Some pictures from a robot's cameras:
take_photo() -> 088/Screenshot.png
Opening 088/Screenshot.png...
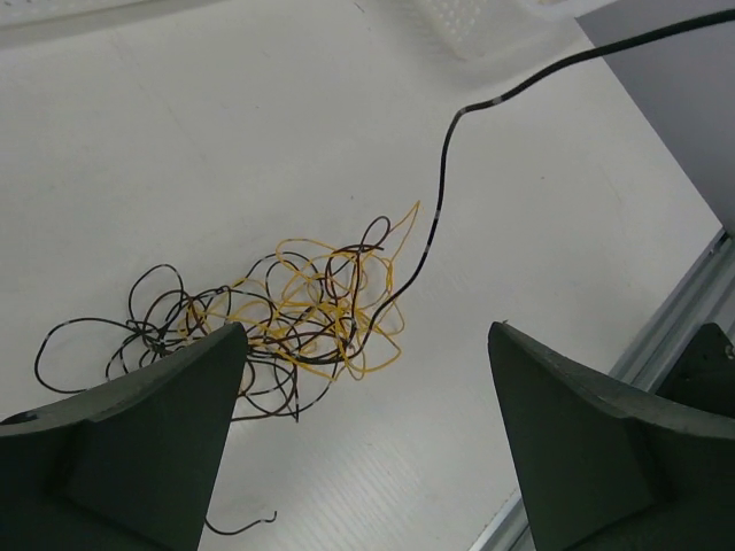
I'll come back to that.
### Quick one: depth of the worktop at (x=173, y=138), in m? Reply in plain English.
Seen from the camera, the worktop at (x=173, y=138) lies at a depth of 0.314 meters.

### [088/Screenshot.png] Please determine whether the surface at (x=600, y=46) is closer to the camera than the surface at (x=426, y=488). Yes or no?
no

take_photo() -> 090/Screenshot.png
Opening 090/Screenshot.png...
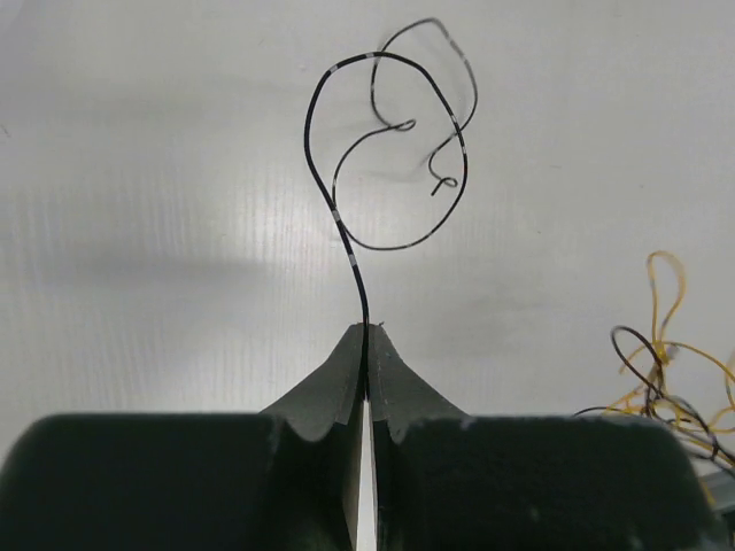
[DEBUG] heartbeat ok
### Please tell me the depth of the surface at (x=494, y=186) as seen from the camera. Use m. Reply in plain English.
The z-distance from the camera to the surface at (x=494, y=186) is 0.273 meters.

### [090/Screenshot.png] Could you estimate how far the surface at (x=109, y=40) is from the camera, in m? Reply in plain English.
The scene depth at the surface at (x=109, y=40) is 0.194 meters.

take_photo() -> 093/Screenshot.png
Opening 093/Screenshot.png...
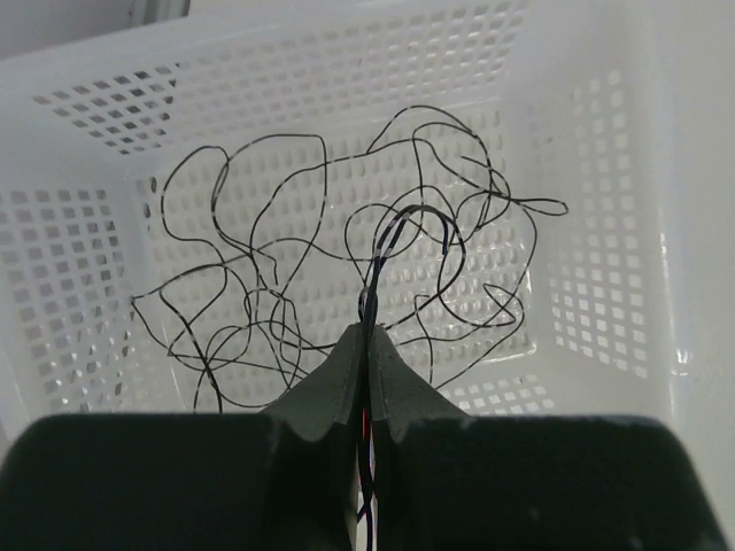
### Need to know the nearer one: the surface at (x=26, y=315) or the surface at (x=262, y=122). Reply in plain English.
Comparing the surface at (x=26, y=315) with the surface at (x=262, y=122), the nearer to the camera is the surface at (x=26, y=315).

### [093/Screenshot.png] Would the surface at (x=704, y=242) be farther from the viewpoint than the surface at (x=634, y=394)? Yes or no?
yes

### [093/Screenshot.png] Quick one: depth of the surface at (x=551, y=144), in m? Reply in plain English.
The camera is separated from the surface at (x=551, y=144) by 0.273 meters.

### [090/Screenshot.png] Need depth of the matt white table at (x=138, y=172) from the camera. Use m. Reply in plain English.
The distance between the lens and the matt white table at (x=138, y=172) is 0.206 meters.

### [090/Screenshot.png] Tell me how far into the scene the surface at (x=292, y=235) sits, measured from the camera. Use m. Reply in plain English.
The scene depth at the surface at (x=292, y=235) is 0.235 meters.

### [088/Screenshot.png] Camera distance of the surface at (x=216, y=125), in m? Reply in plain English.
In camera coordinates, the surface at (x=216, y=125) has a depth of 0.329 meters.

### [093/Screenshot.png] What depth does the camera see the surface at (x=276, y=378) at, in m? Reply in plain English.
The distance between the lens and the surface at (x=276, y=378) is 0.332 meters.

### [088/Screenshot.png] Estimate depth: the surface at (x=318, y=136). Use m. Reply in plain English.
Seen from the camera, the surface at (x=318, y=136) lies at a depth of 0.359 meters.

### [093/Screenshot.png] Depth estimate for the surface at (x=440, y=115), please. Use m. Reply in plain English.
Relative to the camera, the surface at (x=440, y=115) sits at a depth of 0.299 meters.

